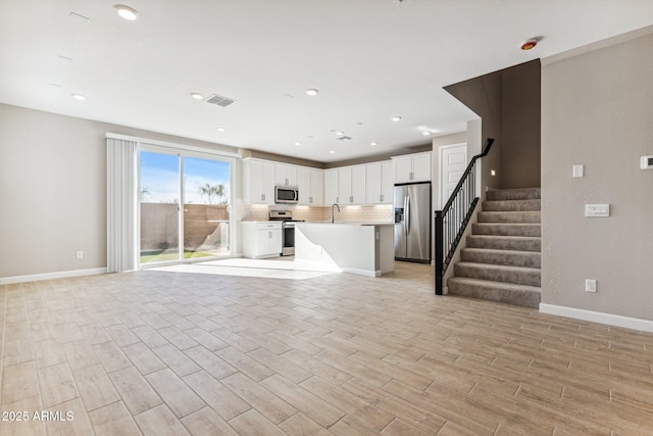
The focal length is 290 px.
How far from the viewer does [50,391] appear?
6.00 ft

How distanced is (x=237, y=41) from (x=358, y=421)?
3.29 m

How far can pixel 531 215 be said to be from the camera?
14.7ft

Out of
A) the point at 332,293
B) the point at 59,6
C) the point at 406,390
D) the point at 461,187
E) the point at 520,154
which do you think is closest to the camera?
the point at 406,390

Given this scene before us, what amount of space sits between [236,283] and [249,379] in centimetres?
289

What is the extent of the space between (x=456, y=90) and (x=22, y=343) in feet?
18.5

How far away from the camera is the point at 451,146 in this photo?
6289 millimetres

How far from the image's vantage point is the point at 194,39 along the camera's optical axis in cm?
287

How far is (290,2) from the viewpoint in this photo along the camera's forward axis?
236 cm

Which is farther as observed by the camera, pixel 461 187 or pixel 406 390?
pixel 461 187

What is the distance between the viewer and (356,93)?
420 centimetres

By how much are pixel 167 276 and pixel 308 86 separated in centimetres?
403

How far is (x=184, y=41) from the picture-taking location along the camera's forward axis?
2.91 metres

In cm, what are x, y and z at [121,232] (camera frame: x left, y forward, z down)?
(392, 565, 27)

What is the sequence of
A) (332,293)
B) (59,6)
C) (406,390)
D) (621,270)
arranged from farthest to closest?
1. (332,293)
2. (621,270)
3. (59,6)
4. (406,390)

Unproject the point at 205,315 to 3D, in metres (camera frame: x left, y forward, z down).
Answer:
(1.33, 3.23, 1.06)

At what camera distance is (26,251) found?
4750 mm

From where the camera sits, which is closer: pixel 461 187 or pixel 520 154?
pixel 461 187

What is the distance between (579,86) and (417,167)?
12.7ft

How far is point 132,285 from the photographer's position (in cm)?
456

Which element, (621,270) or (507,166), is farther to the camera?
(507,166)

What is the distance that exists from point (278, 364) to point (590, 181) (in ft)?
11.6

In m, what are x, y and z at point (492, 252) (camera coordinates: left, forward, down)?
(-2.34, 4.16, 0.49)
